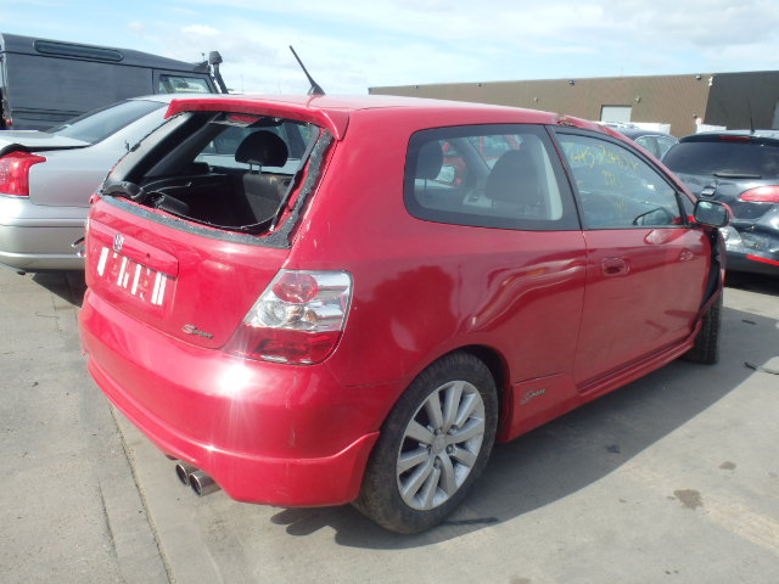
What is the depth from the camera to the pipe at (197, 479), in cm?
193.2
